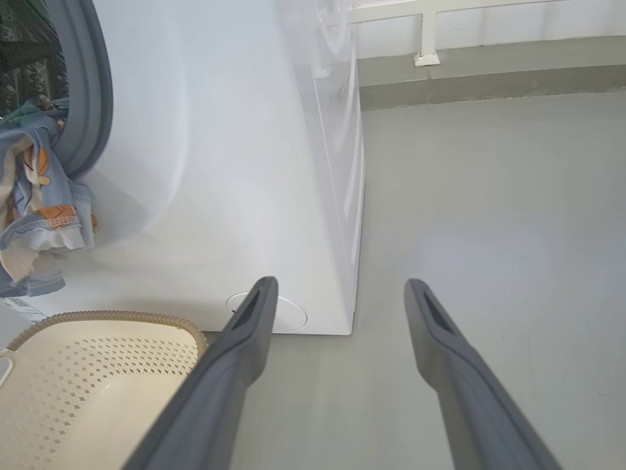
- the depth at pixel 357,360?
(1) 20.8cm
(2) 41.0cm
- (2)
- Looking at this photo, would you say pixel 523,99 is nearer to the camera than pixel 491,311?
(1) No
(2) Yes
- (1)
- i need the depth for pixel 617,165
(1) 86.5cm
(2) 55.5cm
- (2)
- Range to pixel 201,123?
(1) 11.9cm
(2) 41.4cm
(3) 22.2cm
- (3)
- Estimate the camera's range to pixel 91,410.
(1) 43.5cm
(2) 63.1cm
- (1)
